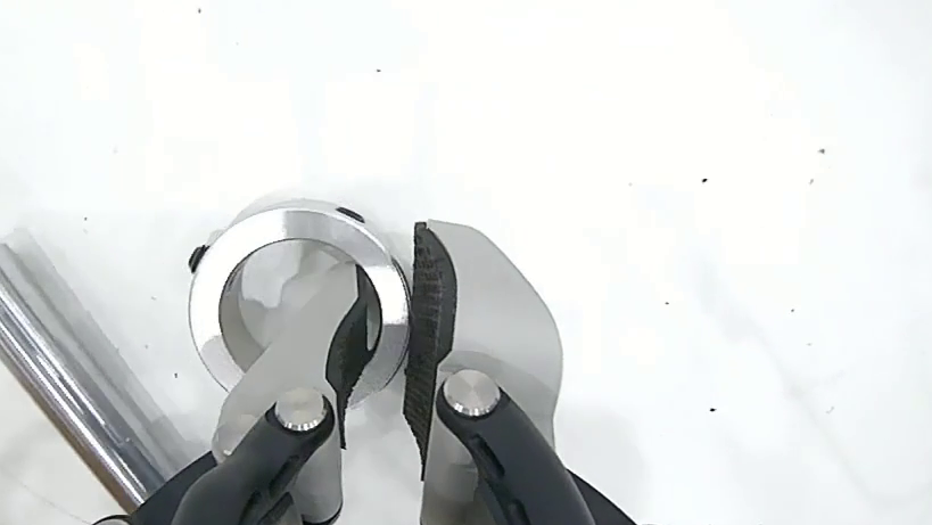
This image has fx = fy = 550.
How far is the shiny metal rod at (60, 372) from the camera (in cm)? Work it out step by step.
Actual span ≈ 1.6 cm
Edges: (31, 396), (87, 351)
Apparent span = √((87 − 31)² + (396 − 351)²) = 72 px
Depth = focal length × actual span ÷ apparent span = 550 × 1.6 ÷ 72 = 12.2 cm
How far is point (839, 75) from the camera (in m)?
0.123
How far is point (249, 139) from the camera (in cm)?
12.3
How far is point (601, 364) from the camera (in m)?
0.138
